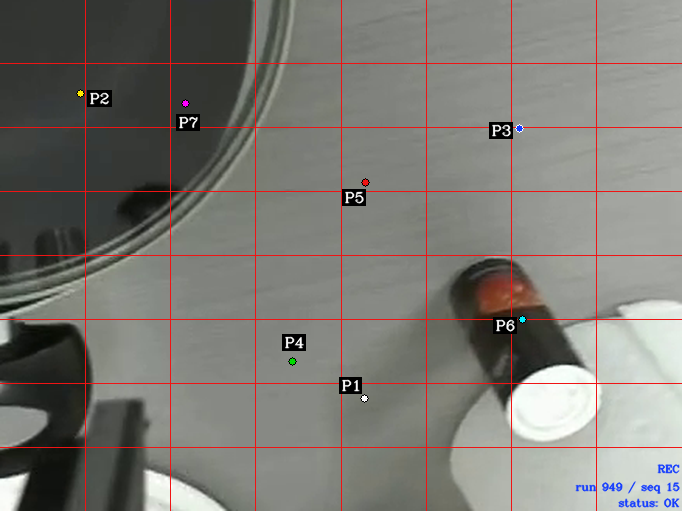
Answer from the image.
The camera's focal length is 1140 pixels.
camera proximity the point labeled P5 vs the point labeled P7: the point labeled P7
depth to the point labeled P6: 50.8 centimetres
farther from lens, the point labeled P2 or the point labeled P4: the point labeled P4
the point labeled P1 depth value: 59.2 centimetres
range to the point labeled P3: 52.7 centimetres
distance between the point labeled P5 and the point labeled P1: 12.5 centimetres
